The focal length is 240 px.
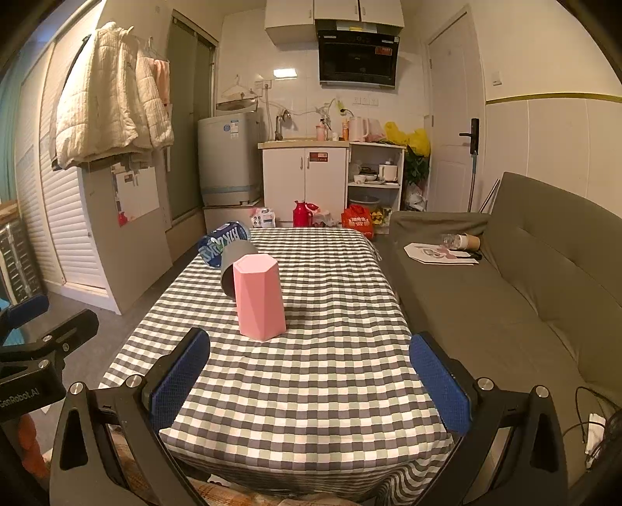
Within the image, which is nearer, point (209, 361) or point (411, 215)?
point (209, 361)

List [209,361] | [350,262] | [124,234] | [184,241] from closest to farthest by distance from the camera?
[209,361], [350,262], [124,234], [184,241]

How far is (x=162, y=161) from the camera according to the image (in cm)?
134.5

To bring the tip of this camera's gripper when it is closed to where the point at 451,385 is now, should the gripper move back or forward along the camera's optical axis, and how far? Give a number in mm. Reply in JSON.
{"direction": "back", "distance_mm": 65}

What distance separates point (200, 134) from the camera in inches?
65.62

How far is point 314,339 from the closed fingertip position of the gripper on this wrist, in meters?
0.174

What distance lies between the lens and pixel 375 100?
188.1 cm

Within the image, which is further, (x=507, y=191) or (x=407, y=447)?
(x=507, y=191)

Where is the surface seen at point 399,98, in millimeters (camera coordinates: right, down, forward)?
(860, -1589, 1834)

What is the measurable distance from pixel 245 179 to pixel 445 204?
165.2cm

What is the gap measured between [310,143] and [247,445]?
197.5cm

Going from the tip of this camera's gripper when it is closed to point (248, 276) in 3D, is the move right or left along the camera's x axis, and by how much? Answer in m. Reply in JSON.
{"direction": "left", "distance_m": 0.071}

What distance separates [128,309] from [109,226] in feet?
1.572

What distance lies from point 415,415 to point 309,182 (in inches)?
75.56

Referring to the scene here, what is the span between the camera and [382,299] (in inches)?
14.36

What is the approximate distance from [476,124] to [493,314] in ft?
4.025

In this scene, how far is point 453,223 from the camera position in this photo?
103.6 centimetres

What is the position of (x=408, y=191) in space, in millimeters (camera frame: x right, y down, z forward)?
(928, -668, 2088)

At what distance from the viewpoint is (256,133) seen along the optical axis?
6.194 feet

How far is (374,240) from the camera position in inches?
77.78

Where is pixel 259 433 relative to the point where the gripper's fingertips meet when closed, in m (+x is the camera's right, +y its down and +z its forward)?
(-0.048, 0.120, 0.045)

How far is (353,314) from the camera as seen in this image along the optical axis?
1.095 ft

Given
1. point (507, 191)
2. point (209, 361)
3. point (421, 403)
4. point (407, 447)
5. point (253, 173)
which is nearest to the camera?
point (407, 447)

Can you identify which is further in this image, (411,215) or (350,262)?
(411,215)

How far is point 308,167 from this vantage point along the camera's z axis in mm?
1871

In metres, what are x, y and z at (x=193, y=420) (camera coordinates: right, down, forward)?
(-0.115, 0.156, 0.176)

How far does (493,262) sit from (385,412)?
105.1 centimetres
